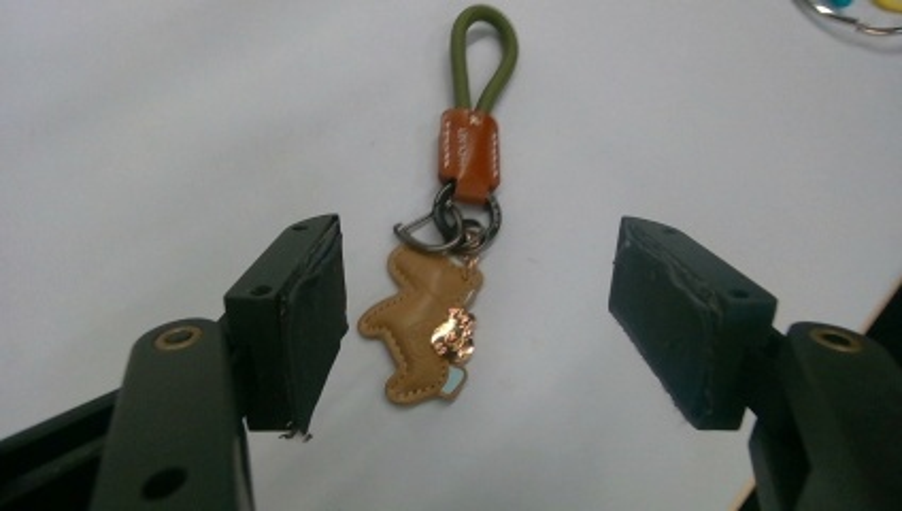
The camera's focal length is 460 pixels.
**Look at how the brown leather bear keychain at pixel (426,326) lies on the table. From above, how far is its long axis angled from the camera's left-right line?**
around 77 deg

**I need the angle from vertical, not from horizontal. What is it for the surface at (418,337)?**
around 88 deg

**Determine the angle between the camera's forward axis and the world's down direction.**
around 24 deg

